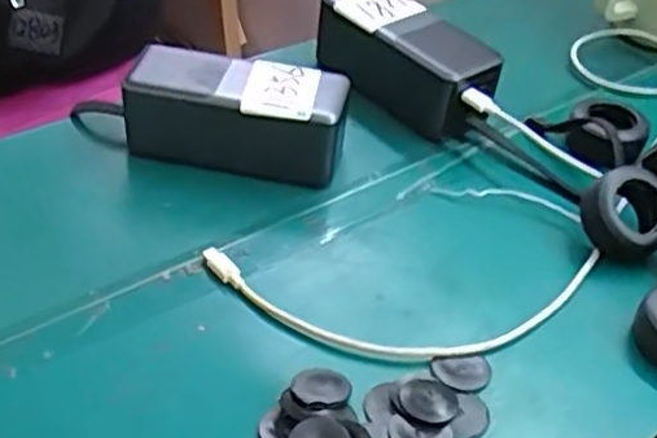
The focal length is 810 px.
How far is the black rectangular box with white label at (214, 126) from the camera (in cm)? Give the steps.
Endpoints: (122, 97), (344, 133)
Actual size ~ 13.7 cm
Size in pixels = sqrt((344 - 122)**2 + (133 - 97)**2) = 225 px
Depth = focal length * actual size / size in pixels = 810 * 13.7 / 225 = 49.3 cm
